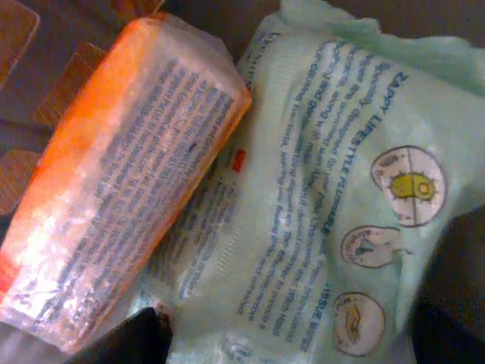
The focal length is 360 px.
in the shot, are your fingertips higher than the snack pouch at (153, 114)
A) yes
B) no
B) no
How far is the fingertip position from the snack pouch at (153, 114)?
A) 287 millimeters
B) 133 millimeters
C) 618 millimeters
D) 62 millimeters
D) 62 millimeters
